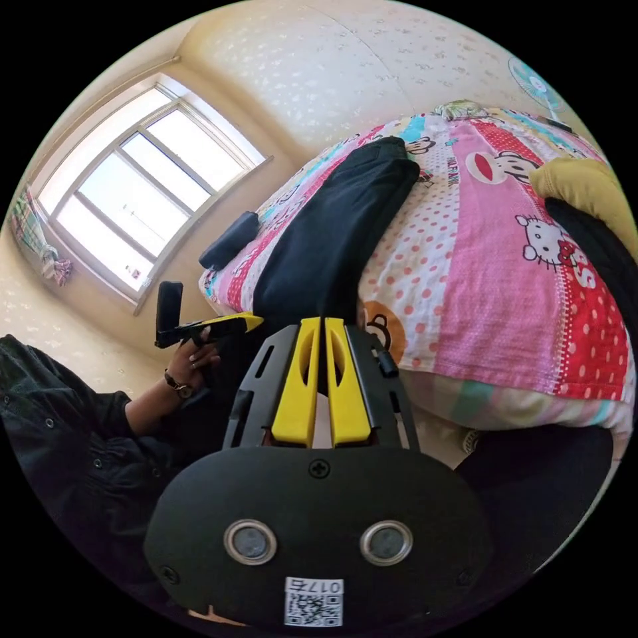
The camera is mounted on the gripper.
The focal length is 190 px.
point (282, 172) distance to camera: 58.9in
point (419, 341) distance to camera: 5.9in
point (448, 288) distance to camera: 5.5in
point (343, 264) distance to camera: 8.3in
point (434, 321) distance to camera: 5.6in
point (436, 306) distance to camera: 5.6in
